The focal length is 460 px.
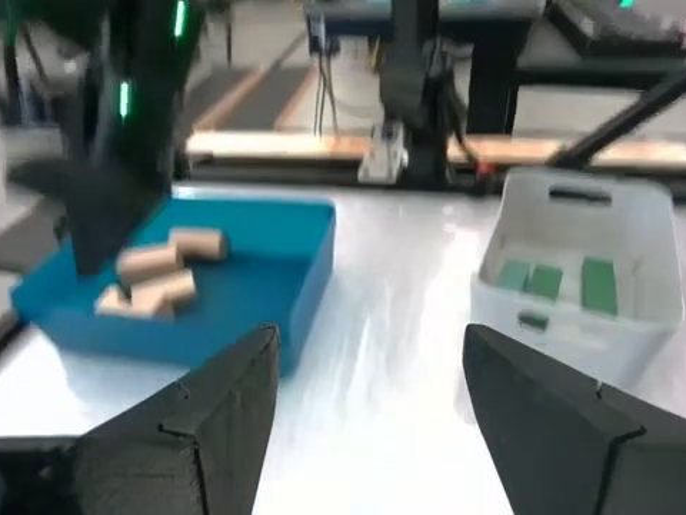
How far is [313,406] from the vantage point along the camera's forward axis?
359mm

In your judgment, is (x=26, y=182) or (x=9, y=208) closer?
(x=26, y=182)

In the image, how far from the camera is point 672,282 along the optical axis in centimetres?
33.9

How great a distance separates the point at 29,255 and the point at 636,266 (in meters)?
2.294

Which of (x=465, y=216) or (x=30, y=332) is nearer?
(x=30, y=332)

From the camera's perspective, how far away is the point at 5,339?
0.430 metres

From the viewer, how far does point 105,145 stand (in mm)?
287

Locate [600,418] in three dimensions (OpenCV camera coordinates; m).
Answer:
(0.035, 0.022, 0.064)

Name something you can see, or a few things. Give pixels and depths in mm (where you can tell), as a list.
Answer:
- clear bin [572, 228]
- blue bin [285, 272]: 485 mm

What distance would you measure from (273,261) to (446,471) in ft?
0.911

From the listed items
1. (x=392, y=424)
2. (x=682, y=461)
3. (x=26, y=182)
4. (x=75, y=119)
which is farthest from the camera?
(x=392, y=424)

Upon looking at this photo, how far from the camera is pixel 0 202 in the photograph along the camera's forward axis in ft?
8.017

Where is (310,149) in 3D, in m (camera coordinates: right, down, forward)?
(-0.050, -0.163, 0.699)

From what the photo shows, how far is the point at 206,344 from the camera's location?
13.95 inches

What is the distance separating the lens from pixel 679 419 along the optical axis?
6.4cm

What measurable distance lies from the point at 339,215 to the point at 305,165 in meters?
0.137

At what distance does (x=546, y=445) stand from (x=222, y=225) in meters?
0.468

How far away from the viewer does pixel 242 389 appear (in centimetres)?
7.5
